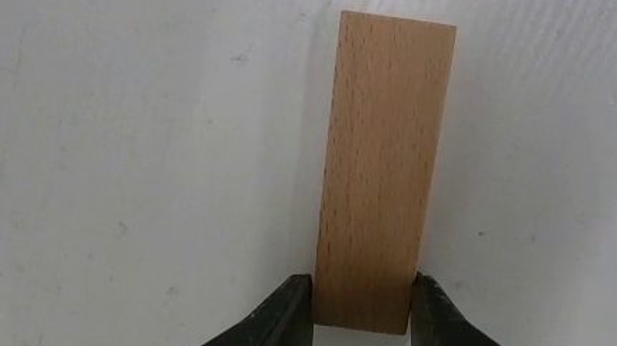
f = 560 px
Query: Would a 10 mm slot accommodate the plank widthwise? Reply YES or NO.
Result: NO
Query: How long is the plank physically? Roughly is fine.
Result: about 73 mm
